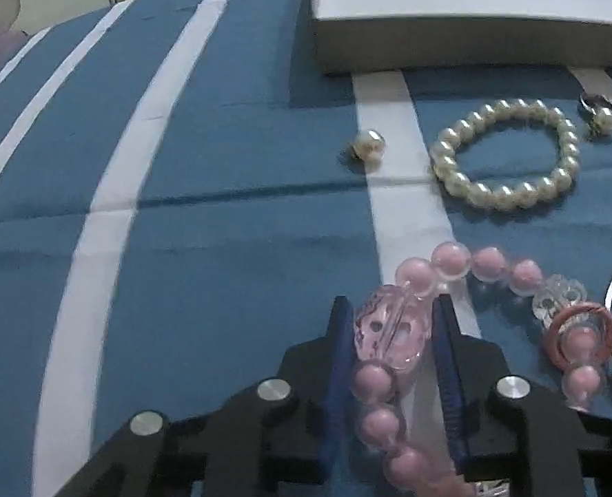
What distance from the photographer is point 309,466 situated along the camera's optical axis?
0.217 ft

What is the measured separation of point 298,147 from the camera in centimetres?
18.8

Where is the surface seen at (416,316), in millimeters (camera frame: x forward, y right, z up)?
(123, 32, -21)

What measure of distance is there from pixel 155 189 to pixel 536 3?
31.5 centimetres

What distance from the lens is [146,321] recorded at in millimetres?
146

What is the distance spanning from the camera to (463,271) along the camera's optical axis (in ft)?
0.43

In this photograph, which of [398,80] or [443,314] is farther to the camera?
[398,80]

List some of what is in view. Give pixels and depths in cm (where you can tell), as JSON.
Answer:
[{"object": "empty grey tray", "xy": [498, 49], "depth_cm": 19.9}, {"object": "ring", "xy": [598, 111]}, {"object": "pink bead bracelet", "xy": [464, 270]}, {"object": "pearl bracelet", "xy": [505, 163]}]

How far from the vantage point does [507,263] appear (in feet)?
0.44

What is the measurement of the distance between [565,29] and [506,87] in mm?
54

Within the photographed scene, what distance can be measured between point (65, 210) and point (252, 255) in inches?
4.43

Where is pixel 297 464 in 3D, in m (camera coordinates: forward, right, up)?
(0.067, -0.003, -0.037)

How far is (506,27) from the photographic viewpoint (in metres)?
0.19

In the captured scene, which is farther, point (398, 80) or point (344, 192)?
point (398, 80)

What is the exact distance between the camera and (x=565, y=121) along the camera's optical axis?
16.4 cm

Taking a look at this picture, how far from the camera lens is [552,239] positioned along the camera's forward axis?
0.449 feet

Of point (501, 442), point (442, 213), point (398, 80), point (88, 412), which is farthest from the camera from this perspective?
point (398, 80)

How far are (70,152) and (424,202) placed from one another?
0.20m
